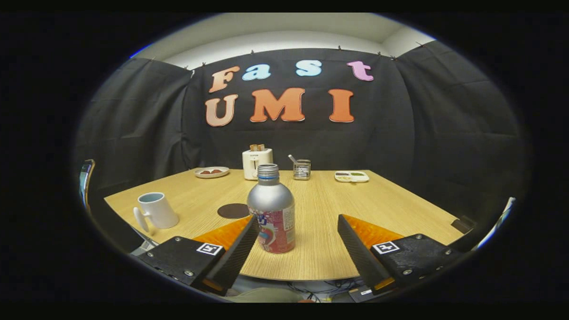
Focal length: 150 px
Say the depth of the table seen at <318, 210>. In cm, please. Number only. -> 38.4
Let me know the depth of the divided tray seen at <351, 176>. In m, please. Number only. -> 0.644
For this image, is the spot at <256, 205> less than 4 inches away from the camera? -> no
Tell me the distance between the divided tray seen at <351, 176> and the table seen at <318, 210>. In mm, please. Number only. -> 344
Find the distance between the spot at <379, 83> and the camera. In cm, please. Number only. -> 77.1
